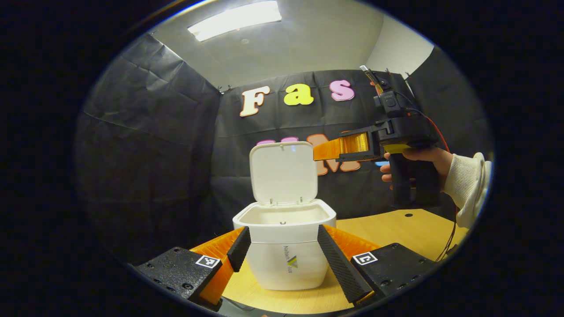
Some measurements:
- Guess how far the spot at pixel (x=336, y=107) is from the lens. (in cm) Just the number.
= 86.2
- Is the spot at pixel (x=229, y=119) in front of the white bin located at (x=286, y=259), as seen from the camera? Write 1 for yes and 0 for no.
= 0
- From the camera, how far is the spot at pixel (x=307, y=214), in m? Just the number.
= 0.374
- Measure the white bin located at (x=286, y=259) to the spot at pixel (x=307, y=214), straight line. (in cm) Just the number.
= 17.7
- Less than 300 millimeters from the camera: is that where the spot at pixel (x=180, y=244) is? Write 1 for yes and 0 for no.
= 0
